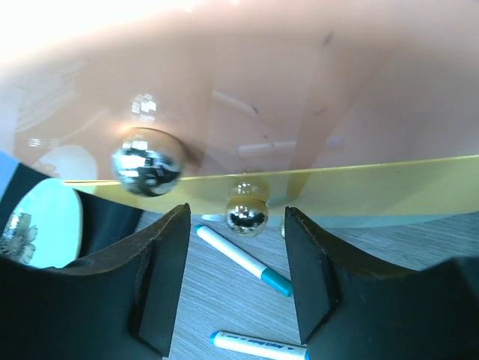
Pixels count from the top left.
The blue-capped marker @ (258, 269) lies ahead of the gripper tips, along the gripper axis, by 3 centimeters.
For the fingers to line up with the blue-capped marker @ (258, 269), the hand should shift 2 centimeters to the right.
